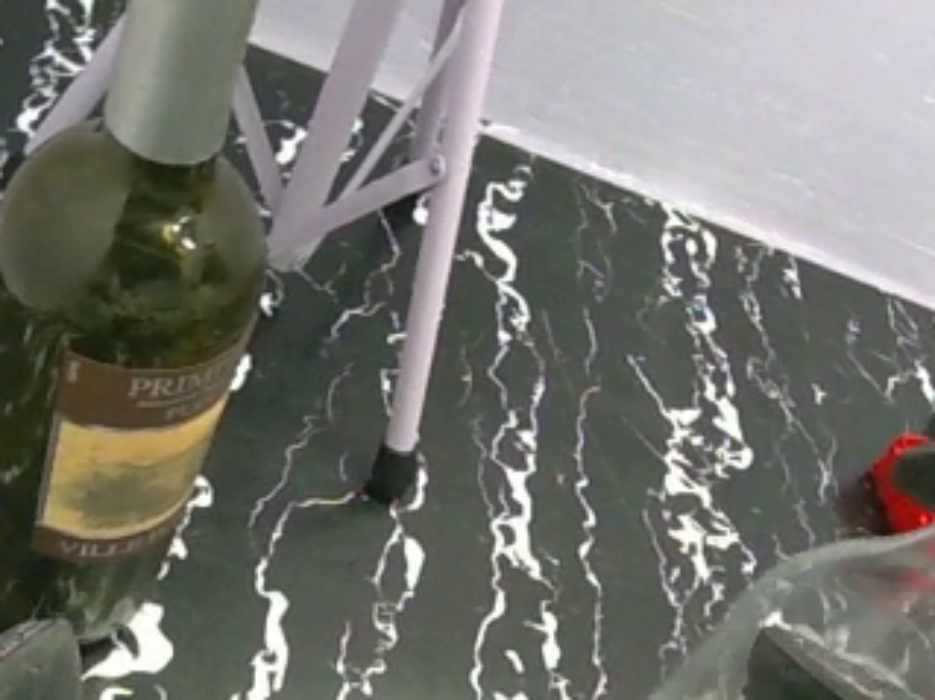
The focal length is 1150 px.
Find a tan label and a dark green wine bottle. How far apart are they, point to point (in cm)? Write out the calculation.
Tan label: pixel (133, 432), depth ≈ 32.7 cm
Dark green wine bottle: pixel (127, 235), depth ≈ 28.9 cm
Gap in the image plane ≈ 4.7 cm
Depth gap = 32.7 - 28.9 = 3.8 cm
Straight-line distance = sqrt(gap in the image plane^2 + depth gap^2) = sqrt(4.7^2 + 3.8^2) = 6.0 cm
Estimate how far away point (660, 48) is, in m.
0.689
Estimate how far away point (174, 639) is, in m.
0.455
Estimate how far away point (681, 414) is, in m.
0.646
